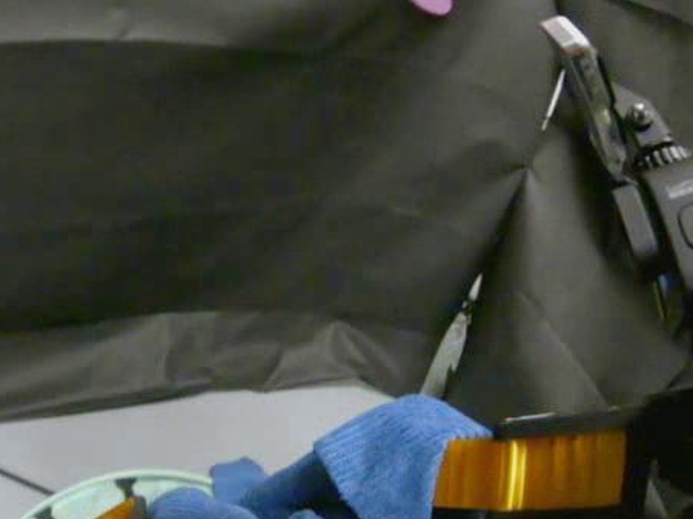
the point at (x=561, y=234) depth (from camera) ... 83 cm
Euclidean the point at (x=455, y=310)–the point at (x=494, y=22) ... 62 cm
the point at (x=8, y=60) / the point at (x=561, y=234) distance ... 89 cm
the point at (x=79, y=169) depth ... 54 cm
